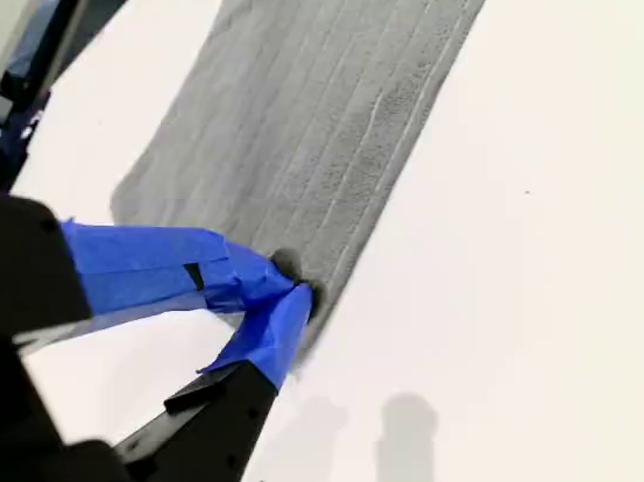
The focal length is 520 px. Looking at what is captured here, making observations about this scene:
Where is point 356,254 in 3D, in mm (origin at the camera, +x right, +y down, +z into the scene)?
(15, 6, 218)

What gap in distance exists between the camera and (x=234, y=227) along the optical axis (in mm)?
290

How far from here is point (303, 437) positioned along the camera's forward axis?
0.20 meters

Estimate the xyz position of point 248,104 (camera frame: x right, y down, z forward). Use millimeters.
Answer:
(-46, -86, 331)

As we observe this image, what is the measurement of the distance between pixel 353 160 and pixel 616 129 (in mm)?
112

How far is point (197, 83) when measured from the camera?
397 millimetres

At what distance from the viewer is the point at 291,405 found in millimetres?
215

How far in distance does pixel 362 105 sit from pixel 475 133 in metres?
0.07

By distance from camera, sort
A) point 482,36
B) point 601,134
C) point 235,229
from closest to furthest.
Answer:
point 601,134 → point 482,36 → point 235,229

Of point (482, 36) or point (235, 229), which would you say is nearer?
point (482, 36)

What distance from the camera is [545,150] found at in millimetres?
174

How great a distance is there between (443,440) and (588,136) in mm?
107

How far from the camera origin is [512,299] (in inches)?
6.50

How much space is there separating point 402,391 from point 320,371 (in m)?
0.04

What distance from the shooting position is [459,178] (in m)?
0.20

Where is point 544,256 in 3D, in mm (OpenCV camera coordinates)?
(69, 5, 162)

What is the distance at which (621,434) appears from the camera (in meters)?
0.13

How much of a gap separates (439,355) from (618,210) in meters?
0.07

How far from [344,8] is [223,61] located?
4.67 inches

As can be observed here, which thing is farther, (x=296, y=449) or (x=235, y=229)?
(x=235, y=229)

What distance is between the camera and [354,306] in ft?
0.69

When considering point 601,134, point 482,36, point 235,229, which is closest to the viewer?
point 601,134

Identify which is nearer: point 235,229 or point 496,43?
point 496,43
